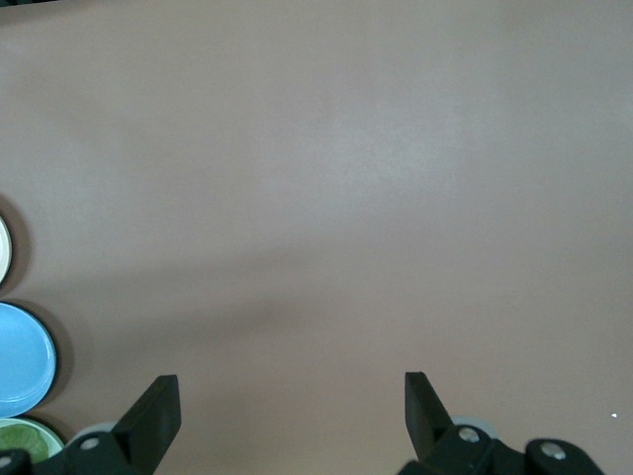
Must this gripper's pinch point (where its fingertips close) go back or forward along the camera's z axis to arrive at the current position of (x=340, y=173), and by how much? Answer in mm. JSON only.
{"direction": "forward", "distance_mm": 451}

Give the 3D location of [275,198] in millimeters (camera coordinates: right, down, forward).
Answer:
(-70, -66, 620)

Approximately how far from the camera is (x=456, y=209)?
620 millimetres

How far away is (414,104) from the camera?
0.60 metres

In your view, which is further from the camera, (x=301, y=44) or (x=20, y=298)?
(x=20, y=298)

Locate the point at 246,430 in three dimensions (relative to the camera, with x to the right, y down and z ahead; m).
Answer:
(-0.125, 0.333, 0.661)

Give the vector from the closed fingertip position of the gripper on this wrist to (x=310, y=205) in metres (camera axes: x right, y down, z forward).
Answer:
(-0.003, -0.114, 0.457)

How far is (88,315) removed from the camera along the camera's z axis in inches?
25.26

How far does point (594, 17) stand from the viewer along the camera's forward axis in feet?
1.92

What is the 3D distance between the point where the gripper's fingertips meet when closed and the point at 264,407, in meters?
0.55

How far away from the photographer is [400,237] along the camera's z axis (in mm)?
625

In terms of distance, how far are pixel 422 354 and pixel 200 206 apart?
445 mm

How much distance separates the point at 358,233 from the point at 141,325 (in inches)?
15.57

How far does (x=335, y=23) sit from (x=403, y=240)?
35.7cm

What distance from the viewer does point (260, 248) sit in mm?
628

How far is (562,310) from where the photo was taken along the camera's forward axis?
63.6 cm

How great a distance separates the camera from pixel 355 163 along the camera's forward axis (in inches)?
24.13

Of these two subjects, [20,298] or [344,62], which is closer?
[344,62]

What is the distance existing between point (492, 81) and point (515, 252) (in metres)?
0.28

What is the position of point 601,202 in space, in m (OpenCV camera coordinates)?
(0.461, -0.060, 0.617)

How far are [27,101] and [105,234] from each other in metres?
0.24

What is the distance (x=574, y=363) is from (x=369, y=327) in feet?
1.17

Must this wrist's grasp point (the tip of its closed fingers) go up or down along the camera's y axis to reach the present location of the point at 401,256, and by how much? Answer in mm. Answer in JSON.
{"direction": "up", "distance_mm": 31}

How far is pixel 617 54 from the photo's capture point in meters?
0.59
